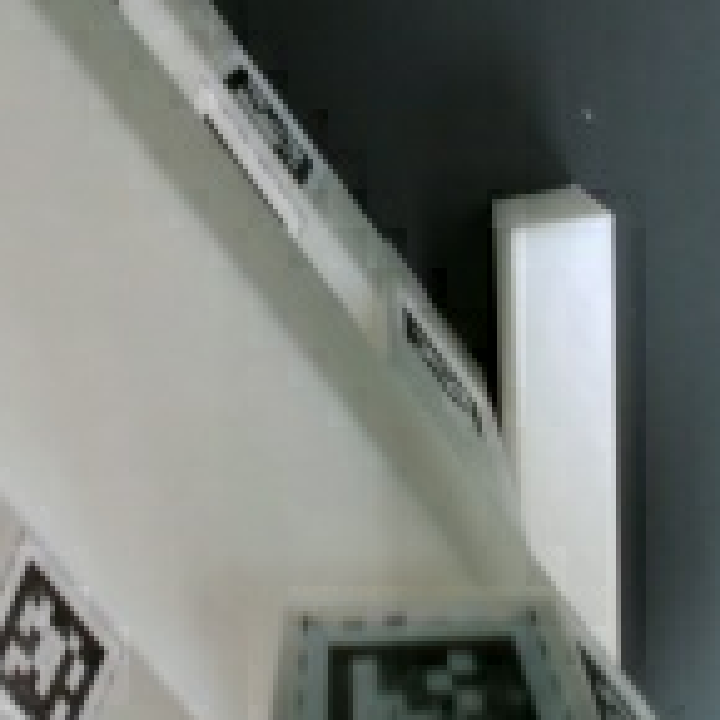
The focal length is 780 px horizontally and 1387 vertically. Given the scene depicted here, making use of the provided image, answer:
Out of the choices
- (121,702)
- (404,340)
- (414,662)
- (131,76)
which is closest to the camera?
(414,662)

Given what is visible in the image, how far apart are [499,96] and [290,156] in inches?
2.02

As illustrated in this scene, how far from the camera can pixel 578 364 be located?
0.528 feet

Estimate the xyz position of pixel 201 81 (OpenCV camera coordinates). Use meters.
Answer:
(-0.030, -0.030, 0.152)

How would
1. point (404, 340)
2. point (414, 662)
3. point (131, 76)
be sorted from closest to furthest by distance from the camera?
point (414, 662), point (131, 76), point (404, 340)

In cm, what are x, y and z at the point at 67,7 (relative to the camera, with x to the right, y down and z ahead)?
(-3.4, -2.3, 9.3)

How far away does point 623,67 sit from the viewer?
18.1 centimetres

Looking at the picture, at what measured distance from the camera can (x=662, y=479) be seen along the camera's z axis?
7.64 inches

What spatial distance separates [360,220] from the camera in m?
0.177

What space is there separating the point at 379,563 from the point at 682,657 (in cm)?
13.8

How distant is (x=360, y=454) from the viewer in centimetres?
9.1

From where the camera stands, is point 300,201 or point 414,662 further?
point 300,201

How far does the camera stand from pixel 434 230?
0.187m

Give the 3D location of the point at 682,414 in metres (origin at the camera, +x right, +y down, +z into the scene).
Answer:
(0.079, 0.008, 0.192)

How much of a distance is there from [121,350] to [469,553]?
0.043 m

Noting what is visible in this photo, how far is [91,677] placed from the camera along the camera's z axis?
0.169m

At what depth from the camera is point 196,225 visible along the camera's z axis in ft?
0.288

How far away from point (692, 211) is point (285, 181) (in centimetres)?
9.8

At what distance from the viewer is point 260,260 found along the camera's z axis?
96 mm

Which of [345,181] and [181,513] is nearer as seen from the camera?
[181,513]

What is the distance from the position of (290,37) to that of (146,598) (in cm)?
10.7

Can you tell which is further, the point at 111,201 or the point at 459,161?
the point at 459,161
